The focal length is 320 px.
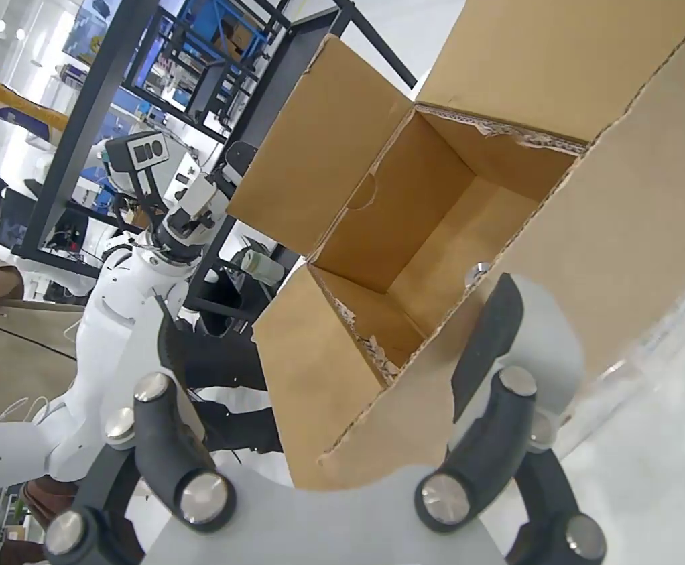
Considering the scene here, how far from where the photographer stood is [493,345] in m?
0.09

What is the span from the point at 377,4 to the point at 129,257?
105.81 inches

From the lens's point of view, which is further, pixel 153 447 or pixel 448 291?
pixel 448 291

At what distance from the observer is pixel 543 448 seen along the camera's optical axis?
0.08 meters

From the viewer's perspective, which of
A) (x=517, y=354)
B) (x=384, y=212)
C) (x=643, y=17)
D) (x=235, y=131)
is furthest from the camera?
(x=235, y=131)

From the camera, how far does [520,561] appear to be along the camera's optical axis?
66 millimetres

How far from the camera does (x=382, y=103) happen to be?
1.173 ft

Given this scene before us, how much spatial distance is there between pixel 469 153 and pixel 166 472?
1.326 feet

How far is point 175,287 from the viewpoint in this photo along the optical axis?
42.2cm

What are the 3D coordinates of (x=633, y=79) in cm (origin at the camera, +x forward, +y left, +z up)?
(18.8, -18.8, 13.0)

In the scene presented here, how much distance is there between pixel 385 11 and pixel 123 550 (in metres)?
2.74

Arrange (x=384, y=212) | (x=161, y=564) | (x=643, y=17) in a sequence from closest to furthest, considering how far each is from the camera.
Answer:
1. (x=161, y=564)
2. (x=643, y=17)
3. (x=384, y=212)

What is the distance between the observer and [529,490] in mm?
79

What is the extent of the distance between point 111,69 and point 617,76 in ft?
2.42

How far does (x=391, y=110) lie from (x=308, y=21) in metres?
0.63

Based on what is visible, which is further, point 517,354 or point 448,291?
point 448,291

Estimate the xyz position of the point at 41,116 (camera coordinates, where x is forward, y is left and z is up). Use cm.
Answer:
(51.6, 52.6, 28.6)

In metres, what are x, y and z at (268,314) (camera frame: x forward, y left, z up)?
(0.429, 0.098, -0.046)

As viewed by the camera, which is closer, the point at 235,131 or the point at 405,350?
the point at 405,350

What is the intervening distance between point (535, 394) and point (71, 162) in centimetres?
79.8

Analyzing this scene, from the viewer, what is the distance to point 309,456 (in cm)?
29.3

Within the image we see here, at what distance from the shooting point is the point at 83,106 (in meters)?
0.53

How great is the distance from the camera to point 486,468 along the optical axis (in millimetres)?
63
